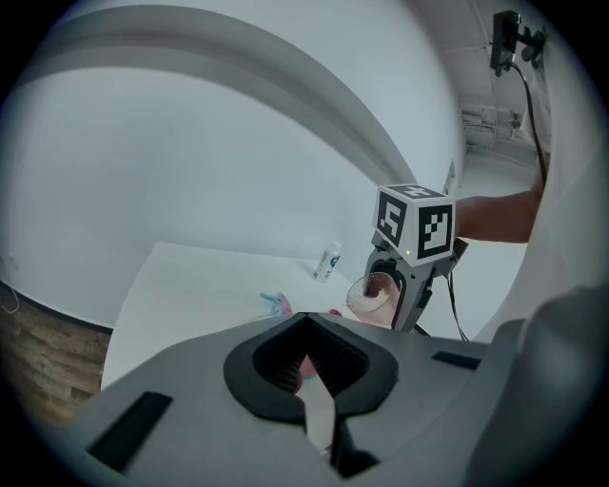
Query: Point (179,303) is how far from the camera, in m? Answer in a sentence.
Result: Point (179,303) appears at a camera distance of 0.244 m.
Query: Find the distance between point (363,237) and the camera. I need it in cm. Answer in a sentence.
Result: Seen from the camera, point (363,237) lies at a depth of 100.3 cm.
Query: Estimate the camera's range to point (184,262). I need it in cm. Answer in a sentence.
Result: The camera sees point (184,262) at a depth of 36.0 cm.
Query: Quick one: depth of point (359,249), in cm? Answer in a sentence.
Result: The estimated depth of point (359,249) from the camera is 103.8 cm.
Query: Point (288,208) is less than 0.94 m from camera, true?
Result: Yes.
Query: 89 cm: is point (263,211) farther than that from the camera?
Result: No.
